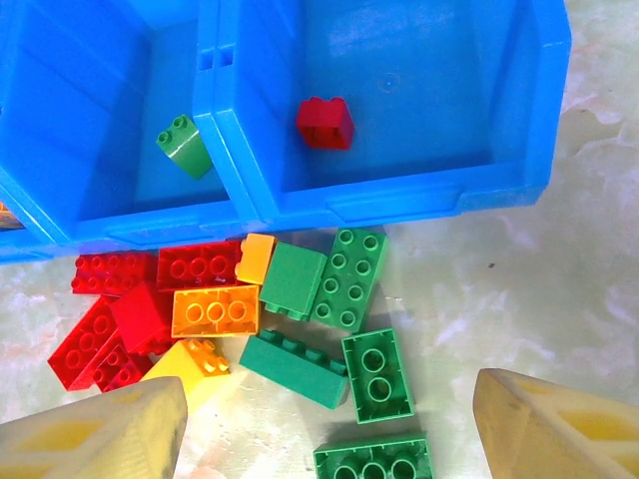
Question: If you average the pixel positions of the red lego at <324, 123> and the green lego at <185, 145>, is the result to the left or right of the red lego at <324, 123>? Return JSON.
Answer: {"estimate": "left"}

Question: Suppose the green lego at <185, 145> is slid to the right in the camera's view while the gripper stays still. Relative to the gripper, is the green lego at <185, 145> moving toward it or away from it? Return JSON.
Answer: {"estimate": "toward it"}

